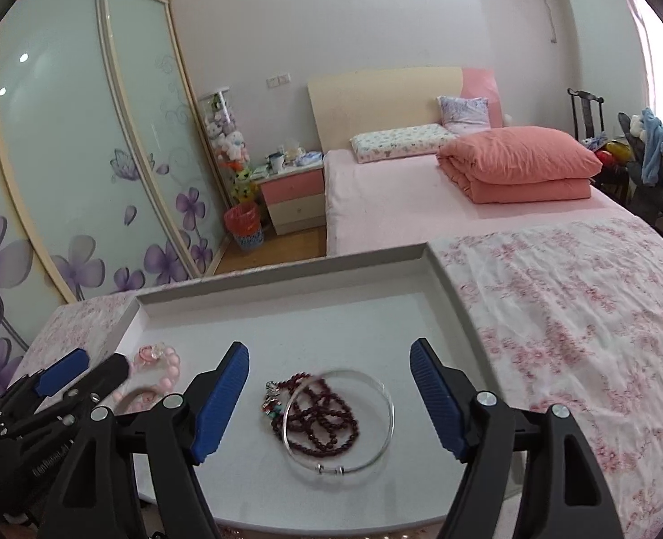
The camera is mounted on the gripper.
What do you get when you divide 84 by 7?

12

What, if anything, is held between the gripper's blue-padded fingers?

Nothing

Camera distance of the spot at (181, 211)? Answer in a sentence.

The spot at (181, 211) has a depth from the camera of 151.7 centimetres.

Quick check: how far is the spot at (433, 370) from the spot at (402, 80)? Reply in plain English.

Straight-line distance, the spot at (433, 370) to the spot at (402, 80): 211.9 centimetres.

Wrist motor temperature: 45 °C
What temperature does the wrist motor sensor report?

The wrist motor sensor reports 45 °C.

By what amount is the spot at (306, 171) deeper than the spot at (246, 421)? Answer in a sentence.

The distance from the camera to the spot at (306, 171) exceeds that to the spot at (246, 421) by 157.7 centimetres.

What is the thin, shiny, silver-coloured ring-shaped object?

A bangle or bracelet

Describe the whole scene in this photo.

A bedroom with a pink bed, a small bedside cabinet and sliding doors decorated with purple flowers. In the foreground, a shallow tray holding beaded jewellery and a silver bangle rests on a floral cloth, with black gripper fingers with blue pads reaching over it.

What is the direct line distance between the grey tray at pixel (286, 286) and the spot at (181, 211)? Answer in a sentence.

Measured point to point, the grey tray at pixel (286, 286) and the spot at (181, 211) are 158.5 centimetres apart.

